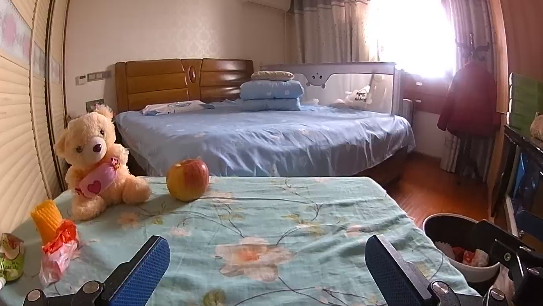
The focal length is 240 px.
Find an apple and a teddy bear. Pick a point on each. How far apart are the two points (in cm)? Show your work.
Apple: pixel (187, 179), depth ≈ 45.9 cm
Teddy bear: pixel (95, 161), depth ≈ 38.1 cm
Offset in the image plane ≈ 17.7 cm
Depth offset = 45.9 - 38.1 = 7.8 cm
Straight-line distance = √(offset in the image plane² + depth offset²) = √(17.7² + 7.8²) = 19.3 cm
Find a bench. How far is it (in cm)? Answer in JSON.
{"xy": [276, 287], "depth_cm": 26.6}
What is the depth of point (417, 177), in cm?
184.2
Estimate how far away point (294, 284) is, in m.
0.269
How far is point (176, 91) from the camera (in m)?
2.437
